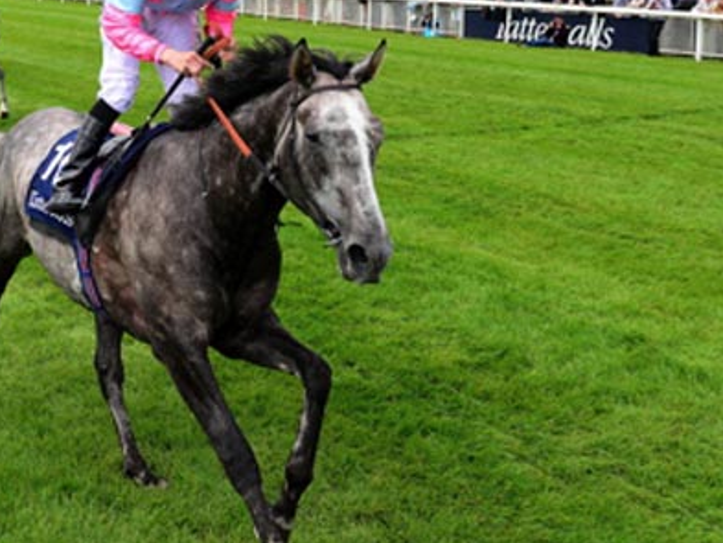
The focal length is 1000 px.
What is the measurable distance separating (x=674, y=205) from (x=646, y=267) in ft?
6.03

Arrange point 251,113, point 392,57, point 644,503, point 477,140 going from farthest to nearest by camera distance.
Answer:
point 392,57 → point 477,140 → point 644,503 → point 251,113

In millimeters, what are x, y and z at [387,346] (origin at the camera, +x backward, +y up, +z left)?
(-5343, -394, -130)

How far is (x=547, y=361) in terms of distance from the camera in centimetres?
521

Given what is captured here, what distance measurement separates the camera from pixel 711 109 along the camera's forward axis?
13133 mm

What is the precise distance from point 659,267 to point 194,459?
387 cm

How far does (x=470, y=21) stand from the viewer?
22732 mm

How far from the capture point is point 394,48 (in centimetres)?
1977

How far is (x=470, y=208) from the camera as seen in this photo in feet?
26.8

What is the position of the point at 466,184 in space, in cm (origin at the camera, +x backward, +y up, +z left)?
(-893, 77, -91)

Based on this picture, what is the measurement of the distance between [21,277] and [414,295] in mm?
2516

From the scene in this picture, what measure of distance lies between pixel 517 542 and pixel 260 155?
164 cm

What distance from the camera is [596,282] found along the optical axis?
6477 mm

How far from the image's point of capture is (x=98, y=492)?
378 cm

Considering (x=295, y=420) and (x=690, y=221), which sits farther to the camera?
(x=690, y=221)

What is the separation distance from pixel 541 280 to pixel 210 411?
3.67m

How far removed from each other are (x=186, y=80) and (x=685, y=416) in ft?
8.72

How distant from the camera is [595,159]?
33.1ft

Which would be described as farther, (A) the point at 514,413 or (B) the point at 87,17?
(B) the point at 87,17

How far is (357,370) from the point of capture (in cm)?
504

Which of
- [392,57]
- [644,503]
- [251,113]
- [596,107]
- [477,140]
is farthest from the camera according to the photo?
[392,57]

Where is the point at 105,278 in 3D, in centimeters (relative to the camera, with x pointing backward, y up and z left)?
(-352, -3, 91)

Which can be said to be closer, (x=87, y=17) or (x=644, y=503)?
(x=644, y=503)
